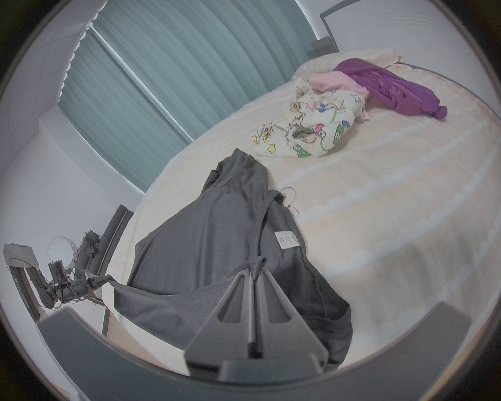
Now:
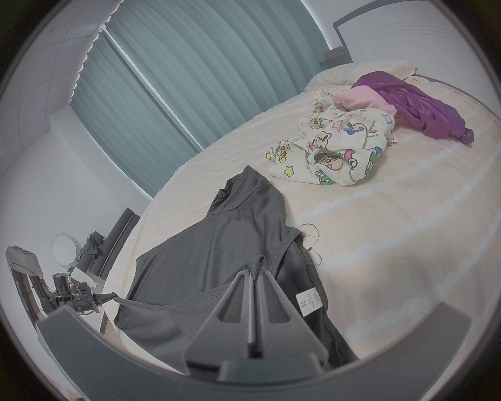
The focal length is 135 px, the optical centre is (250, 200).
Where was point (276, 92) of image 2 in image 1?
[264, 82]
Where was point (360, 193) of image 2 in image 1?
[331, 160]
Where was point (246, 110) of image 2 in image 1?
[235, 100]
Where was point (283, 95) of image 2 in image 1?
[271, 84]
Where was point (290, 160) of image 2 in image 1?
[272, 139]
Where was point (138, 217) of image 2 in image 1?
[131, 213]
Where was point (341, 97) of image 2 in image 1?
[316, 82]
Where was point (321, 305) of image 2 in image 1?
[298, 245]
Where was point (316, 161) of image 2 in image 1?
[294, 138]
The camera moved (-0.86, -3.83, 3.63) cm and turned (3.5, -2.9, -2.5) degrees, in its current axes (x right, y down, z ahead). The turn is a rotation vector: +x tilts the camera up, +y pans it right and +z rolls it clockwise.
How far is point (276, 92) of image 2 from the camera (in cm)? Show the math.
In image 1: (264, 82)
Lens distortion: too large to triangulate
Depth by eye: about 113.0 cm
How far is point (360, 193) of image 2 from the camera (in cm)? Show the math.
In image 1: (331, 160)
Lens distortion: too large to triangulate
Depth by eye: about 16.2 cm
